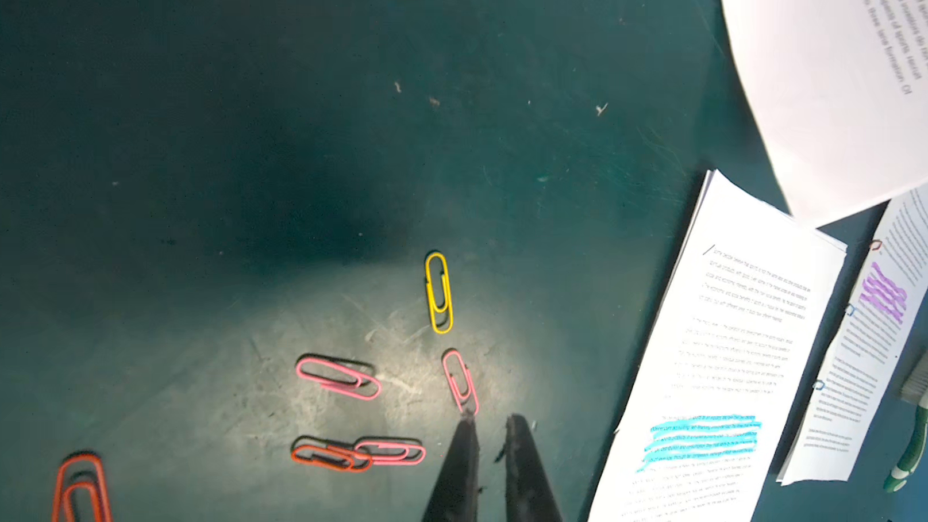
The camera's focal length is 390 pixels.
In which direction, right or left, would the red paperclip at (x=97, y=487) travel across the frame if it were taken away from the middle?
Left.
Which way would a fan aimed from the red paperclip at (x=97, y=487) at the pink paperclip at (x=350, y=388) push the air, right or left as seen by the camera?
Right.
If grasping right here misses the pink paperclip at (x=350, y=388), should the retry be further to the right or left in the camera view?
Left.
